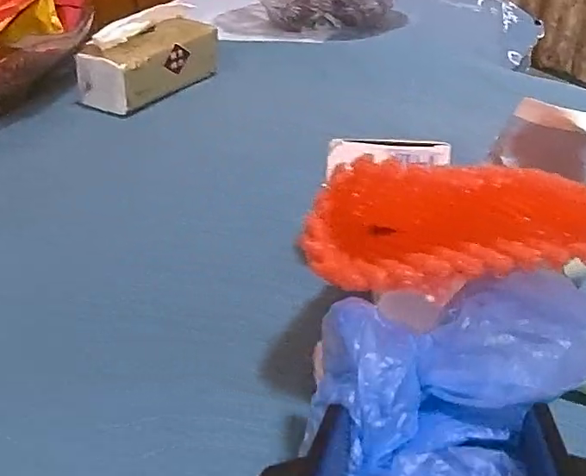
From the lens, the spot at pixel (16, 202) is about 36.2 cm away.
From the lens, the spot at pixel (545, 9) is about 196.5 cm away.
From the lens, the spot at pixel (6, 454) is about 19.8 cm away.
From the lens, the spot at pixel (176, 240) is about 30.8 cm away.
